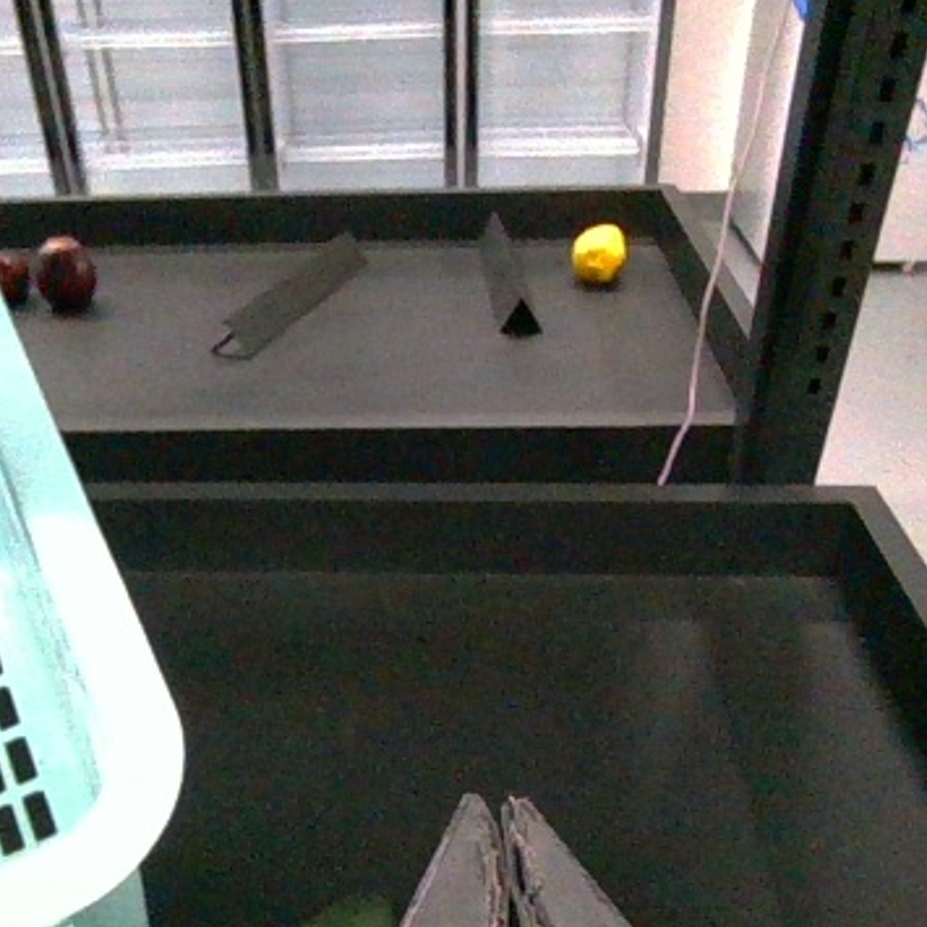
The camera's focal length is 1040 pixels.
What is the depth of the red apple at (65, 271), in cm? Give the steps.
Actual size ≈ 8.7 cm
Edge pixels: (65, 238), (65, 312)
Apparent size = 312 − 238 = 74 px
Distance from the camera = focal length × actual size / apparent size = 1040 × 8.7 / 74 = 122.3 cm
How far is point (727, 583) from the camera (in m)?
0.817
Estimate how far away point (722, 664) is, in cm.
74.2
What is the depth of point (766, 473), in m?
0.824
